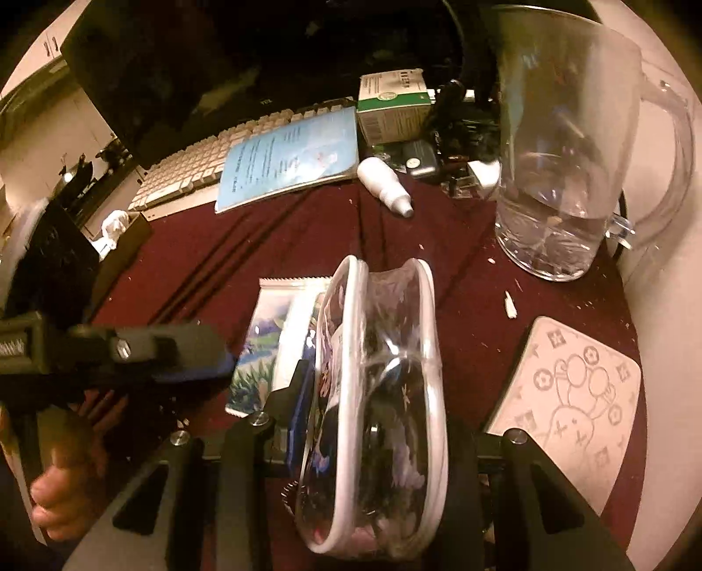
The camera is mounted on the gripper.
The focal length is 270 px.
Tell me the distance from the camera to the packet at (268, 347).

5.8 in.

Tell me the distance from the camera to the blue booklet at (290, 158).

9.6 in.

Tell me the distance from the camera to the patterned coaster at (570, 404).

2.9 in.

